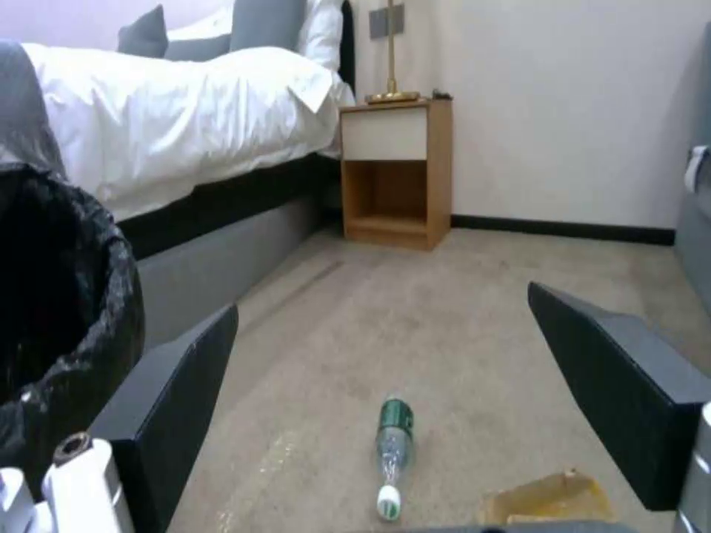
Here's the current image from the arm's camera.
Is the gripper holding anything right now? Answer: No, its jaws are open and empty.
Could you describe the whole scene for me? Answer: This is a bedroom or hotel-style room with a beige floor, a bed with white bedding and grey pillows on the left, and a wooden nightstand with a brass-coloured lamp base against a pale wall. A plastic bottle with a white cap and a yellowish-brown piece of what looks like packaging lie on the floor in front of the open gripper. A container lined with a black plastic bag stands at the left edge.
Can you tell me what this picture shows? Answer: A robot gripper's open jaws face a bedroom floor where a clear plastic bottle with a green label is lying near a bed and a wooden nightstand.
the depth at the surface at [286, 44]? Answer: 153.5 cm
hey which is further back, the bottle near [391, 455] or the surface at [696, 245] Answer: The surface at [696, 245]
